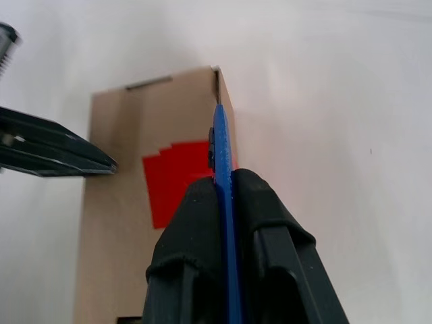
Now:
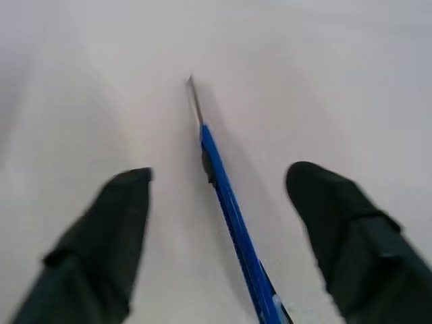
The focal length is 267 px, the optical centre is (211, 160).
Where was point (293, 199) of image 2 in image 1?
on the gripper
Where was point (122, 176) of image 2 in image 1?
on the gripper
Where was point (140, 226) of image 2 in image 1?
on the gripper
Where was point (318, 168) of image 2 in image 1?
on the gripper
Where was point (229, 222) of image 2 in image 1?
moved
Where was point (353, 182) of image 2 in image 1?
on the gripper
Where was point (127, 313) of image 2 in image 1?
on the gripper
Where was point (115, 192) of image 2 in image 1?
on the gripper
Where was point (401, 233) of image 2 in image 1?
on the gripper
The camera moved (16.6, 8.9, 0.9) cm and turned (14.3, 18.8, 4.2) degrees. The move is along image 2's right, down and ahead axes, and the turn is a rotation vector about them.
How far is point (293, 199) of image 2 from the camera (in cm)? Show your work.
Same point in image 1: it moves with the camera, so can't triangulate
Depth by eye ≈ 9.9 cm
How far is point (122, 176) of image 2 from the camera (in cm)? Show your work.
Same point in image 1: it moves with the camera, so can't triangulate
Depth by eye ≈ 8.6 cm
